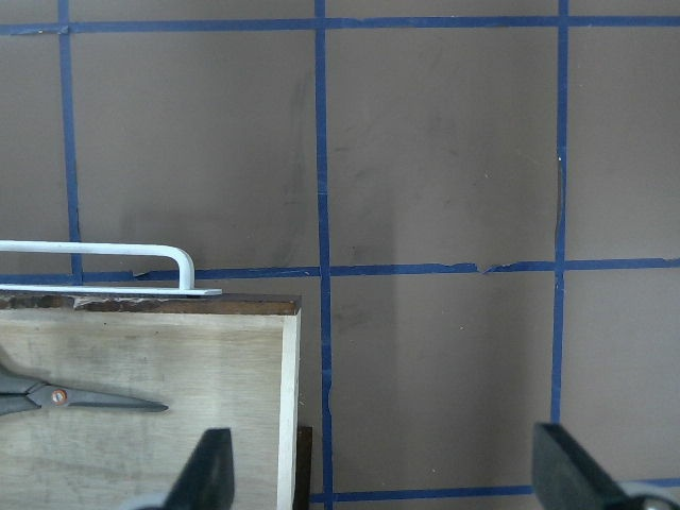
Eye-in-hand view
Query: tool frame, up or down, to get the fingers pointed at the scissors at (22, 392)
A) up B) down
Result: B
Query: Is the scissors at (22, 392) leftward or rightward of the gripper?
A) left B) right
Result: A
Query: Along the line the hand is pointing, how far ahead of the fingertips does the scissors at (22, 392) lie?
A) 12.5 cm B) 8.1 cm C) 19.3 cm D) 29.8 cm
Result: C
